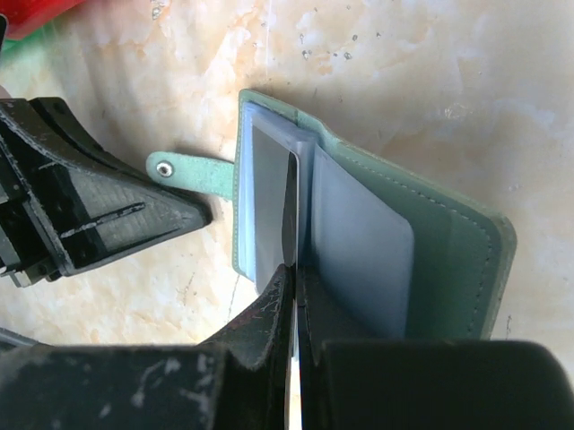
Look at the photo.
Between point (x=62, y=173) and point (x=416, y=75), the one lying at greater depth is point (x=62, y=173).
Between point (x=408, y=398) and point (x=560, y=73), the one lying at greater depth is point (x=560, y=73).
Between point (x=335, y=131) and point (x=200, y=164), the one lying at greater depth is point (x=200, y=164).
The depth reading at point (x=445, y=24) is 0.138 m.
